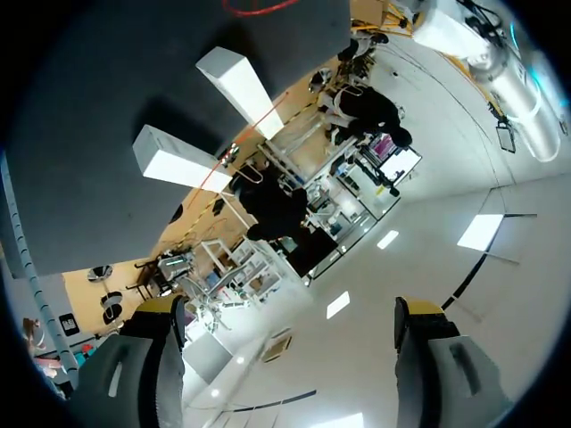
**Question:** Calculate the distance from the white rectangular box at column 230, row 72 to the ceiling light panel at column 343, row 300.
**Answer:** 4053 mm.

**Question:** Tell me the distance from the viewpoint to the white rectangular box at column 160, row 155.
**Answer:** 264 mm.

